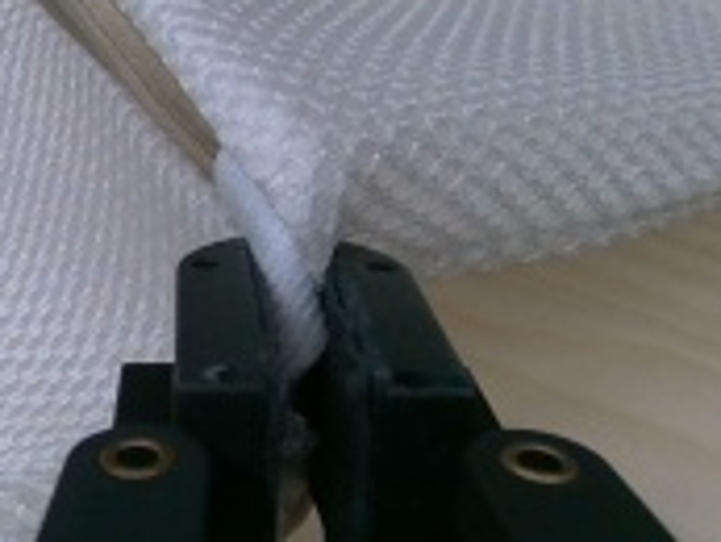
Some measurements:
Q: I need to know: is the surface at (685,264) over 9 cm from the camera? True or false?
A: true
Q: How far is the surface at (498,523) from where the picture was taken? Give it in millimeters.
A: 65 mm
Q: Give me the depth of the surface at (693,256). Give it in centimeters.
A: 20.3 cm
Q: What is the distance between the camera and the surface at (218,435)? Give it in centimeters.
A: 7.2 cm
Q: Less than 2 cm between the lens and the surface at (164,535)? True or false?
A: false
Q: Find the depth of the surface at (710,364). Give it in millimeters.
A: 188 mm
